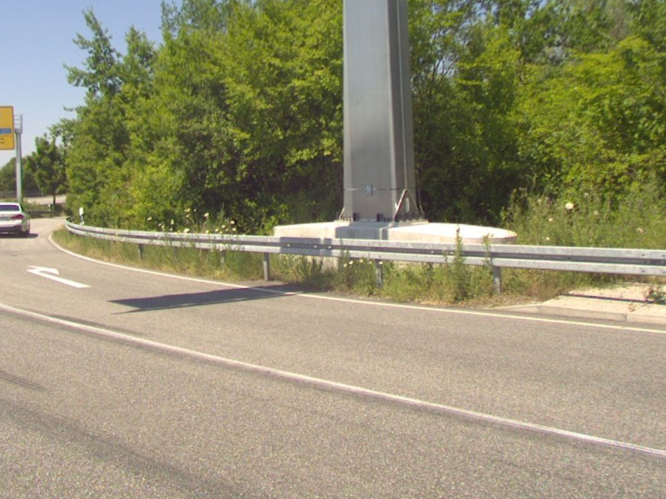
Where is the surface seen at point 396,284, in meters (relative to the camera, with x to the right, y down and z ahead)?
(0.95, 0.52, 11.21)

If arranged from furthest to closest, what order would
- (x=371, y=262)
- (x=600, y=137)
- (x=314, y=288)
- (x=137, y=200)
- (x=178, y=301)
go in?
(x=137, y=200) → (x=600, y=137) → (x=314, y=288) → (x=371, y=262) → (x=178, y=301)

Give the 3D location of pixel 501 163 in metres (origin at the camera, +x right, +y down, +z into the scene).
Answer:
(4.12, -2.11, 18.19)

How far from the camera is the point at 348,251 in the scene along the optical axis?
39.1ft

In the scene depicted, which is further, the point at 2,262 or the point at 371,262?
the point at 2,262

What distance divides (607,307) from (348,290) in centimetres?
407

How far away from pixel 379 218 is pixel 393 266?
210cm

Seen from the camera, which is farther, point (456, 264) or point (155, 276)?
point (155, 276)

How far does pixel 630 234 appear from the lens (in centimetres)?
1049

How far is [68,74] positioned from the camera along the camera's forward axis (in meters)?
30.0

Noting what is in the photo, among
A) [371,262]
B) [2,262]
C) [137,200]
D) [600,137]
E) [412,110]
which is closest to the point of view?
[371,262]

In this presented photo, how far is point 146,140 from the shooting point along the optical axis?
2741 cm

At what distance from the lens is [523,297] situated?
10.1 meters

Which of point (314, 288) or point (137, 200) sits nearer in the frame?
point (314, 288)

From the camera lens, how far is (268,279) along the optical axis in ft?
44.1

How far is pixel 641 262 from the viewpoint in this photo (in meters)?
9.38

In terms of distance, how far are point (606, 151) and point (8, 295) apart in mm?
11571

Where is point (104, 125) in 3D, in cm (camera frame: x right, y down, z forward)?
(-942, -498, 2767)

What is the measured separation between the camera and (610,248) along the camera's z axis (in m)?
9.47

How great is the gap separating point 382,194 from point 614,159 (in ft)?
18.5

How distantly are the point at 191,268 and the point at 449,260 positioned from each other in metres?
6.42

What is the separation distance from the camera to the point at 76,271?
49.4 ft

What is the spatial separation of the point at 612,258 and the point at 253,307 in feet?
15.4
